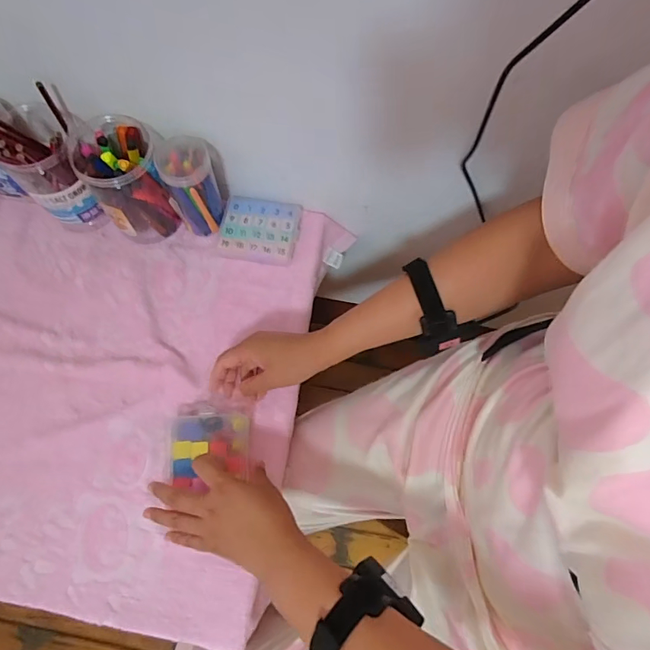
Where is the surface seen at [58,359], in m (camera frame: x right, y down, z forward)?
(-0.356, 0.046, 0.584)

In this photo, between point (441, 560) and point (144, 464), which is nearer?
point (441, 560)

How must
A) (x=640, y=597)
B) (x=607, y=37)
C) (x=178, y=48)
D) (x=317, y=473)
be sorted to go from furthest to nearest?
(x=317, y=473) → (x=178, y=48) → (x=607, y=37) → (x=640, y=597)

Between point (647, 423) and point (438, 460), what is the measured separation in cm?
28.1

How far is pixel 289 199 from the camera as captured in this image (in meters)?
0.647

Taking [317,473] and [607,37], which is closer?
[607,37]

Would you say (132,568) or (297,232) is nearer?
(132,568)

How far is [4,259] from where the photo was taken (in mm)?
645

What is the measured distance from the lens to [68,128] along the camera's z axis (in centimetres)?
58.4

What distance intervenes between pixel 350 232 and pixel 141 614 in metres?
0.571

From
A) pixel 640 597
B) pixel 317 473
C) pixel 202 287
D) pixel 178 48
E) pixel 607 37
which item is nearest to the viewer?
pixel 640 597

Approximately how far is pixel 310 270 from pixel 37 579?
505mm

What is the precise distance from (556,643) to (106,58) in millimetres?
708

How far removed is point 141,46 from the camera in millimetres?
470

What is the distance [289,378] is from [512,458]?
0.238m

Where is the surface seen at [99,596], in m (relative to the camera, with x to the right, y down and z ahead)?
(-0.257, 0.309, 0.494)

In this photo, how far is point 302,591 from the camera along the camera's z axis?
13.82 inches

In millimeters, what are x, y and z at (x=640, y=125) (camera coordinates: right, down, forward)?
(184, -116, 258)

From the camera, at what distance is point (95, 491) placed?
536 mm

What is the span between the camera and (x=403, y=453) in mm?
498

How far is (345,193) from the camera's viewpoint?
0.617m

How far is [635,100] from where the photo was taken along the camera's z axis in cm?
28.2

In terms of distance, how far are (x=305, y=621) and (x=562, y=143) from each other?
0.426 metres
